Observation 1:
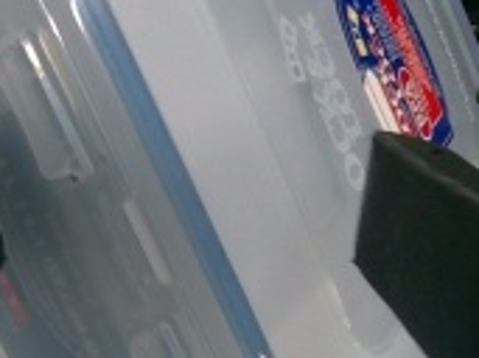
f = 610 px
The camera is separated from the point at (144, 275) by 3 inches.
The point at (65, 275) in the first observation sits 4 inches from the camera.
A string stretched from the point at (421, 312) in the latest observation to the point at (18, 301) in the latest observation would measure 3 inches.
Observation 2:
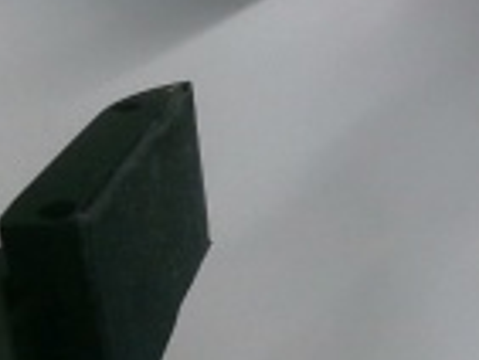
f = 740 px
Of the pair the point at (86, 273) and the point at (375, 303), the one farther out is the point at (375, 303).
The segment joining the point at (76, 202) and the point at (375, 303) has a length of 4 inches.
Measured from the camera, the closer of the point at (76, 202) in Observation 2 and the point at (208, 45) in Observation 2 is the point at (76, 202) in Observation 2.
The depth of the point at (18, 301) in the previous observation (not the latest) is 4 inches.
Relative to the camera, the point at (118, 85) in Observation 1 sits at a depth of 3 inches.
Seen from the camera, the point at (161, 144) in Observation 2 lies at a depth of 4 inches.
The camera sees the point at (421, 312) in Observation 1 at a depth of 4 inches.
